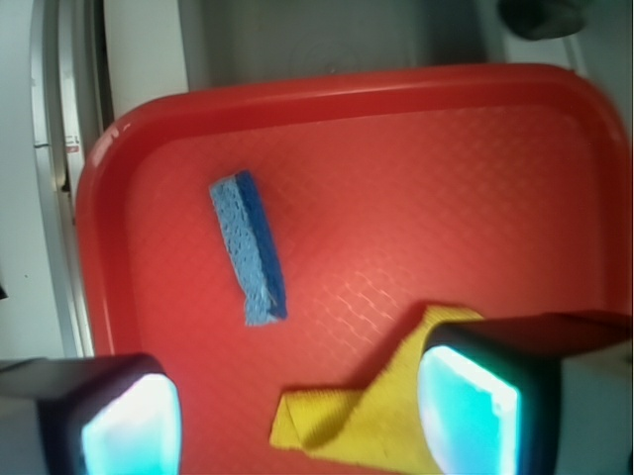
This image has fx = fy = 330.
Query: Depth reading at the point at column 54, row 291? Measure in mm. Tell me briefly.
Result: The depth is 162 mm.
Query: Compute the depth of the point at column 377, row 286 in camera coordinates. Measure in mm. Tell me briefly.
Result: 165 mm or so.
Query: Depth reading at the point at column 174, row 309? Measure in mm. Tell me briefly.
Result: 163 mm.
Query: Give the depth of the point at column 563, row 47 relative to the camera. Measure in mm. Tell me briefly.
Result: Close to 162 mm.
